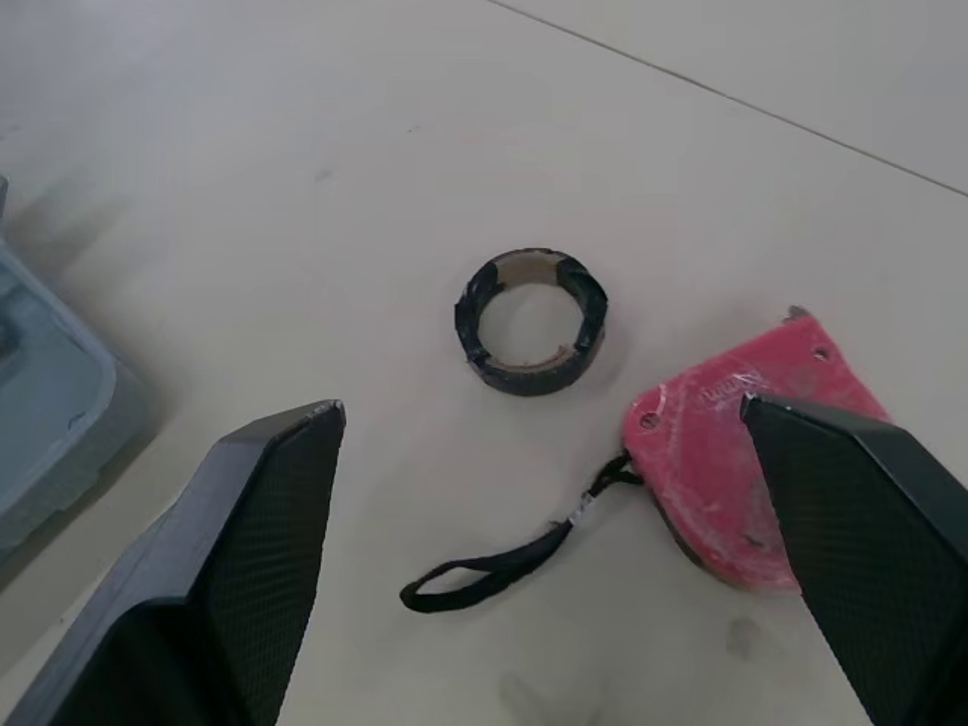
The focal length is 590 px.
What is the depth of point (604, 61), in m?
0.23
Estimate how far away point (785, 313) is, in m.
0.17
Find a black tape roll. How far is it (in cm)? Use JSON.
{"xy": [539, 265], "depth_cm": 18.1}
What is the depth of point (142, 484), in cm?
17.0
